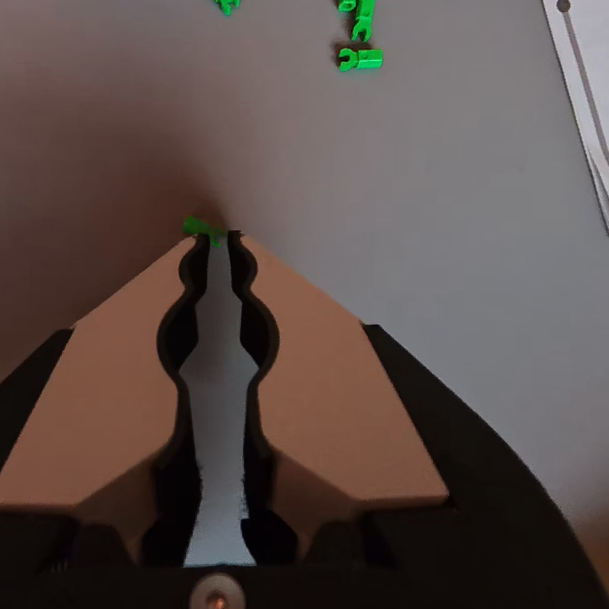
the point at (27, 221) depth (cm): 14.2
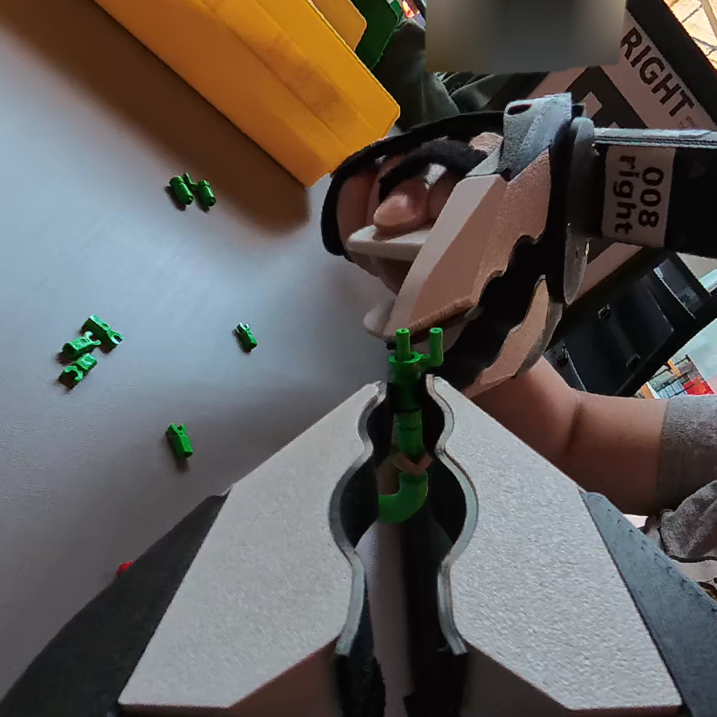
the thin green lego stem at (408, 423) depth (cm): 14.1
